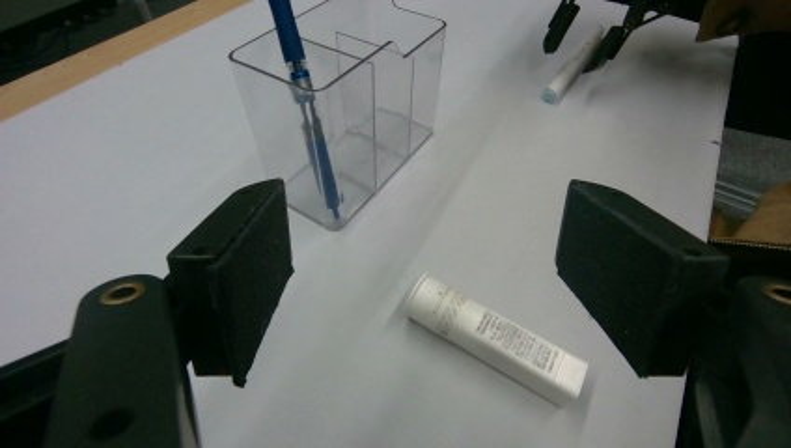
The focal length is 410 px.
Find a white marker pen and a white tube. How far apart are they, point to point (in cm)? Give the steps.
White marker pen: pixel (569, 73), depth: about 36.3 cm
White tube: pixel (495, 338), depth: about 19.2 cm
Difference across the image: about 22.0 cm
Depth difference = 36.3 - 19.2 = 17.1 cm
Distance = sqrt(difference across the image^2 + depth difference^2) = sqrt(22.0^2 + 17.1^2) = 27.9 cm
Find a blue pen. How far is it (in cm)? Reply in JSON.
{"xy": [301, 88], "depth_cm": 18.2}
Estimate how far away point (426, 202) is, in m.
0.277
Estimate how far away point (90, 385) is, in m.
0.052
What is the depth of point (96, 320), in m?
0.064
